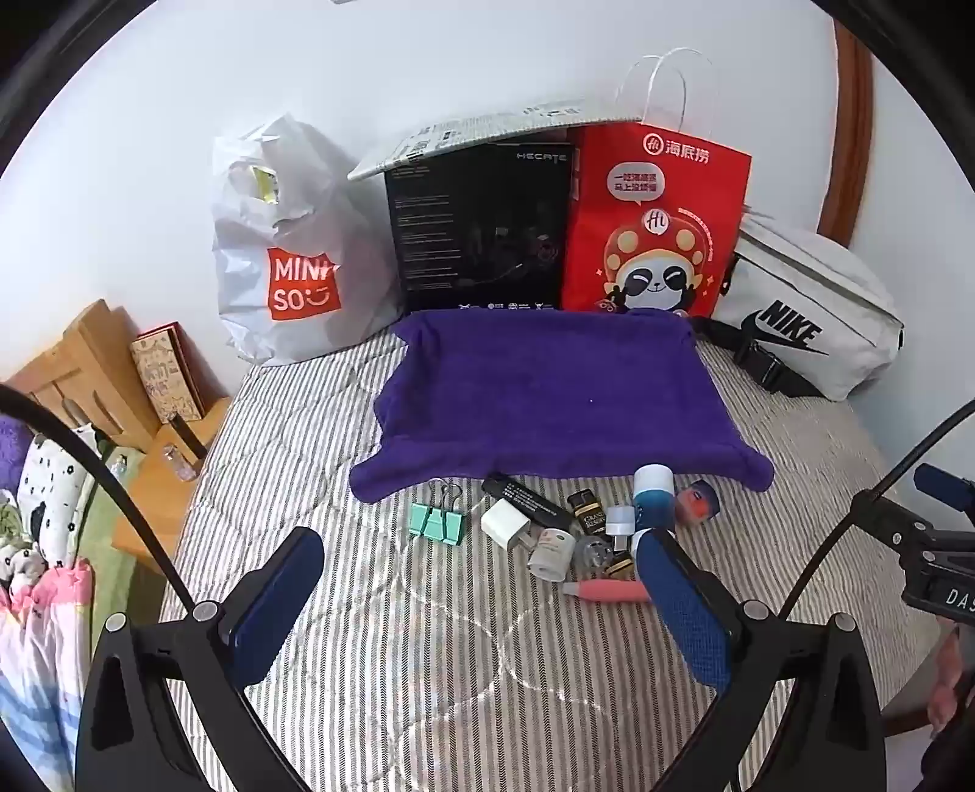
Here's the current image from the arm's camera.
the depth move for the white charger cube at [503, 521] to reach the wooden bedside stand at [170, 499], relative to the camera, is farther
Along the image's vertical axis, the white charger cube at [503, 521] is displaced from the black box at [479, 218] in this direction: down.
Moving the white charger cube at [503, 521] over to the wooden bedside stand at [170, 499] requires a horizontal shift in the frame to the left.
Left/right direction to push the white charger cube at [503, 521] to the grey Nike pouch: right.
